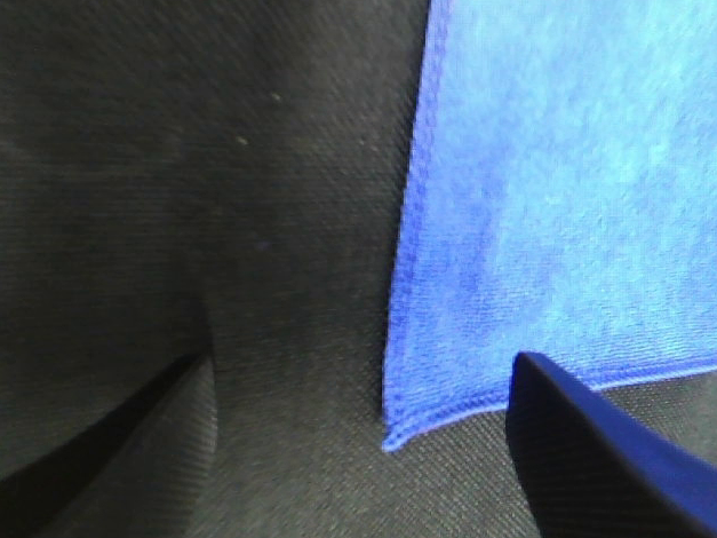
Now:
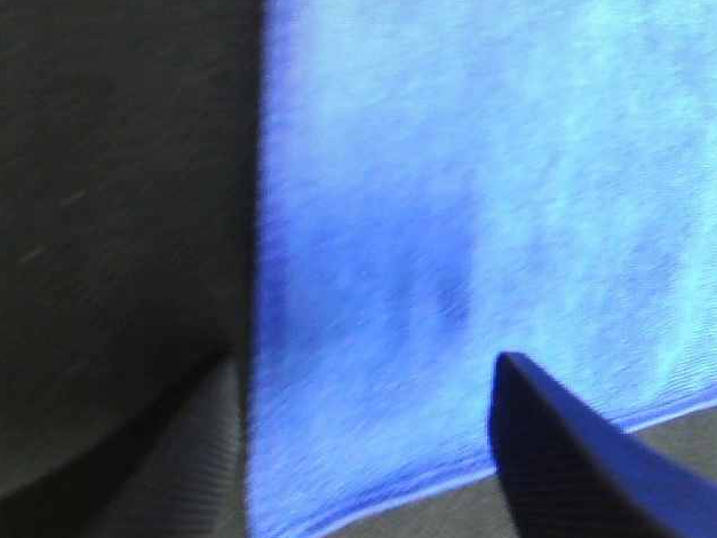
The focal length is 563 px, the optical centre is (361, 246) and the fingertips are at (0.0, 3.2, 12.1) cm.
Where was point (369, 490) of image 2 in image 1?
[479, 394]
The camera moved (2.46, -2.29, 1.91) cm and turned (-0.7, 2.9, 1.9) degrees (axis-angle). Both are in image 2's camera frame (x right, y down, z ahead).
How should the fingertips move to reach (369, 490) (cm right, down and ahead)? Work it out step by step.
In image 1: (479, 394)
Lens distortion: small
Corrected for the turn = (479, 394) rotated by (0.7, -2.9, -1.9) degrees = (454, 382)
Disparity in y = 382 - 490 = -108 px
Pixels from centre = 382 - 246 = 136 px
Depth = (focal length × move down - pixels from centre × move ahead) / disparity = (563 × (-2.29) - 136 × 1.91) / (-108) = (-1289.27 - 259.76) / (-108) = -1549.03 / (-108) = 14.3 cm
Right of the camera = (x - centre x) × depth / focal length = (369 - 361) × 14.3 / 563 = 0.2 cm
Down from the camera = (y - centre y) × depth / focal length = (490 - 246) × 14.3 / 563 = 6.2 cm
From the fingertips = (right, down, depth) - fingertips = (0.2, 6.2, 14.3) - (0.0, 3.2, 12.1) = (0.2, 3.0, 2.2) cm
Would the fingertips close on that exact spot? no
